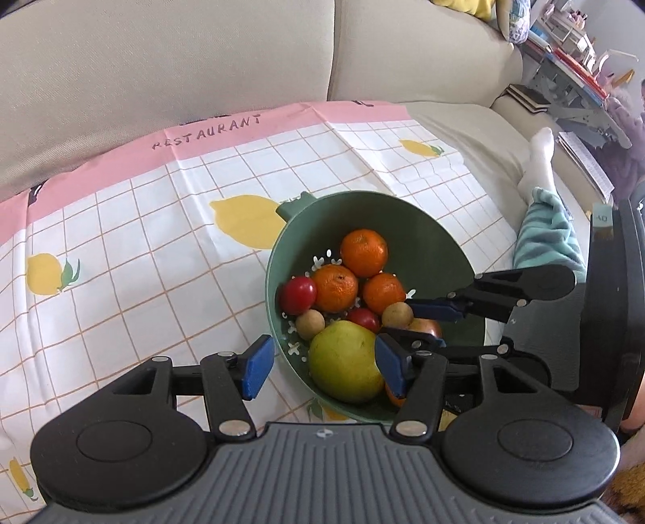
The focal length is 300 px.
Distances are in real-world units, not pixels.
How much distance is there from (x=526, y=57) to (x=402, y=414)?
145.6cm

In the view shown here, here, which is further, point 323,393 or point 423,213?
point 423,213

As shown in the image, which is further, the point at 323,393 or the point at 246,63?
the point at 246,63

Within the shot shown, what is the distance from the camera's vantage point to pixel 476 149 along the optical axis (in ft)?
1.800

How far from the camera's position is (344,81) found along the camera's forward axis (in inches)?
20.17

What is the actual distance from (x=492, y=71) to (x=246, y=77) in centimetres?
84.2

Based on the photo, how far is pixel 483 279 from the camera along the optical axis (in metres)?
0.208

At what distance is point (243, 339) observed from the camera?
0.250 m

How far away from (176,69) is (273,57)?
162 mm

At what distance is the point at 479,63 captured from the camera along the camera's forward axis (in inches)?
26.55

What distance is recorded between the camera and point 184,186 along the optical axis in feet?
1.015

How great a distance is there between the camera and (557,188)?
26.68 inches

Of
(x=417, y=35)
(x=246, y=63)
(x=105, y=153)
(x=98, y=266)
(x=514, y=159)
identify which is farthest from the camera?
(x=514, y=159)

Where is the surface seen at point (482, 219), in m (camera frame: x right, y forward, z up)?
(0.254, 0.434, 0.080)

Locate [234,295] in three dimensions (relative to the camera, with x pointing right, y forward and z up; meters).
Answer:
(-0.082, 0.266, -0.023)

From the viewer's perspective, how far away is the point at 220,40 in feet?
1.107

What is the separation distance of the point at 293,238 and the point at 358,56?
47.3cm

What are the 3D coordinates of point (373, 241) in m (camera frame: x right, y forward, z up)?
(0.045, 0.273, 0.026)

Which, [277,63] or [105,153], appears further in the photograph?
[277,63]

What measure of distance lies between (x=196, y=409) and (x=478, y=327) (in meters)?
0.253

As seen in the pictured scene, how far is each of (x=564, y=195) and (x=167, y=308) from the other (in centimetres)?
100.0

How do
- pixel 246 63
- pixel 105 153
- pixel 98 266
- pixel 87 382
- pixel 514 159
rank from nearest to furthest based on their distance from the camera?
pixel 87 382 < pixel 98 266 < pixel 105 153 < pixel 246 63 < pixel 514 159

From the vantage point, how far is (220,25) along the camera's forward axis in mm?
322
